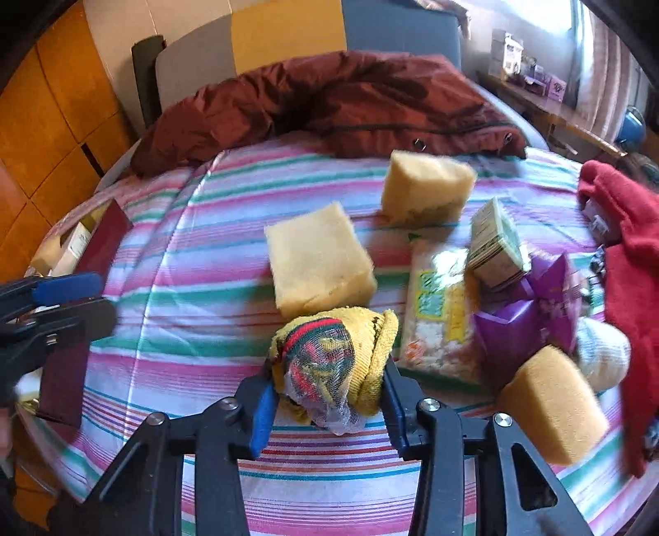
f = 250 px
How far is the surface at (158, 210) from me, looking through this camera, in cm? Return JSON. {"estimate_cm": 26.5}
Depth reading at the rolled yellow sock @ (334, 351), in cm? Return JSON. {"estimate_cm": 8.4}
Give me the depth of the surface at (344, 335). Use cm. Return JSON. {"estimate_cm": 8.7}
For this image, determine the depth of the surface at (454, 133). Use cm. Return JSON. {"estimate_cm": 23.2}
